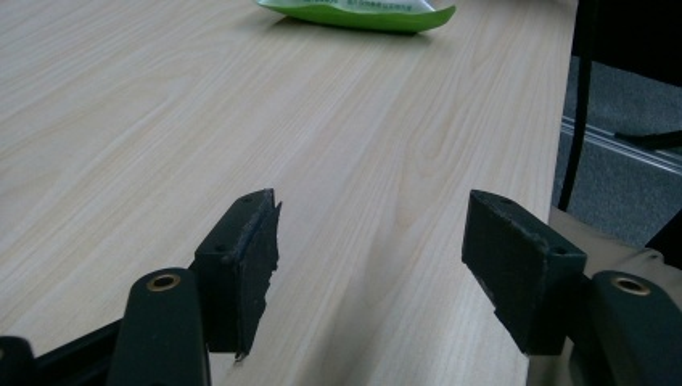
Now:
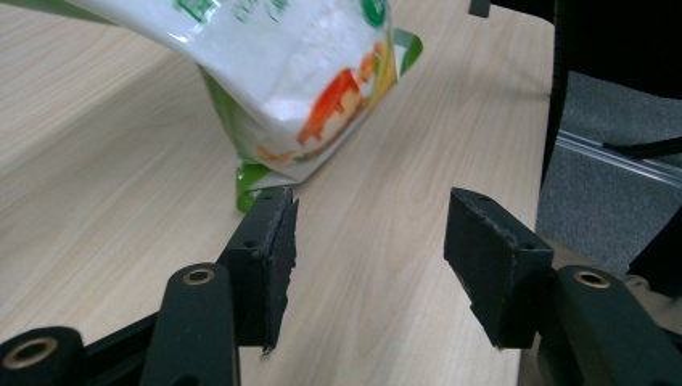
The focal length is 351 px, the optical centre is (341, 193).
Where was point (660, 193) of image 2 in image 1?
[672, 185]
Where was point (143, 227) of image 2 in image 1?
[144, 174]
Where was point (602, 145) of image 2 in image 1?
[614, 135]
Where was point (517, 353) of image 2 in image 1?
hidden
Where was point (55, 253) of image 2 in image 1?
[52, 196]
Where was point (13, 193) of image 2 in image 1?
[10, 138]
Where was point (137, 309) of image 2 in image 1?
[135, 253]
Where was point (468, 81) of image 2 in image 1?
[484, 44]
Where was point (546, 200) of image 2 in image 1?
[554, 189]
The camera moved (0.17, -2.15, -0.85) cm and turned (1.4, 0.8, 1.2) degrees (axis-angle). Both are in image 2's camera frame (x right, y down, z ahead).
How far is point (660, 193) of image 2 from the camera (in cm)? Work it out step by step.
Match in image 1: (672, 185)
Lens distortion: small
Corrected for the turn = (672, 185) rotated by (-1.4, -0.8, -1.2) degrees = (663, 187)
Disparity in y = 187 - 193 = -6 px, too small to triangulate
Estimated depth ≈ 107.3 cm
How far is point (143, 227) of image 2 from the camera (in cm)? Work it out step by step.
Match in image 1: (144, 174)
Lens distortion: small
Corrected for the turn = (144, 174) rotated by (-1.4, -0.8, -1.2) degrees = (137, 187)
Disparity in y = 187 - 227 = -40 px
Pixels from centre = 187 - 193 = -6 px
Depth = (focal length · move down - pixels from centre · move ahead) / disparity = (351 · (-2.15) - (-6) · (-0.85)) / (-40) = (-754.65 - 5.1) / (-40) = -759.75 / (-40) = 19.0 cm
